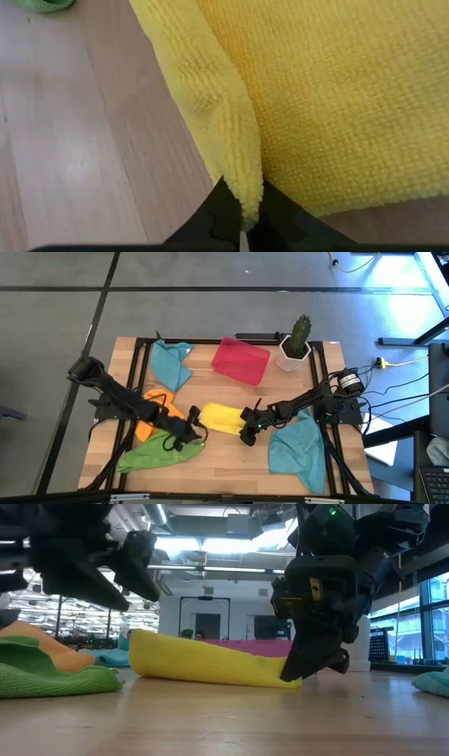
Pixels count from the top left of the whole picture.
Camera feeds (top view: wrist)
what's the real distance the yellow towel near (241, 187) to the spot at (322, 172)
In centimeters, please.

3.3 centimeters

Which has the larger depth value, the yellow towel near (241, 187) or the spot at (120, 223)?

The spot at (120, 223)

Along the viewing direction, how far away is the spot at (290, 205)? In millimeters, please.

73 millimeters

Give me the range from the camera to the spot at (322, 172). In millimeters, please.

98 millimeters

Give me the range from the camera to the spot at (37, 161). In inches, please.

5.7 inches

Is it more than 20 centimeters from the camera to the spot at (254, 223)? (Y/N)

N

